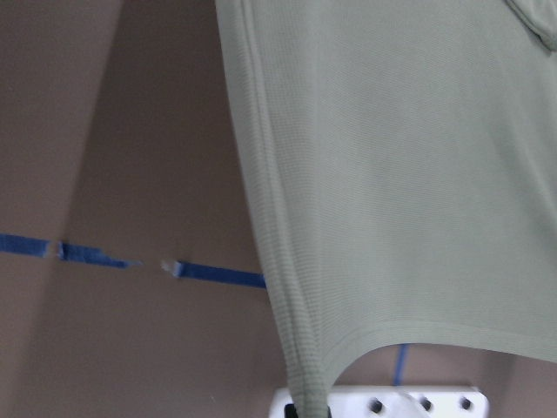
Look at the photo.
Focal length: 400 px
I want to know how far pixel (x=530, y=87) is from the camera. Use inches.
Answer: 16.2 inches
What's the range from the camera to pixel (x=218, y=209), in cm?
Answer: 28.1 centimeters
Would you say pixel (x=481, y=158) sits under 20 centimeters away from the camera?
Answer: No
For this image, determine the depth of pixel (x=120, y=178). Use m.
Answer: 0.252 meters
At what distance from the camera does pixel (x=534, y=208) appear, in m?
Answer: 0.404 meters
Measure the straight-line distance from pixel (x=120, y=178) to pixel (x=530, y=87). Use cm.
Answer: 40.3 centimeters
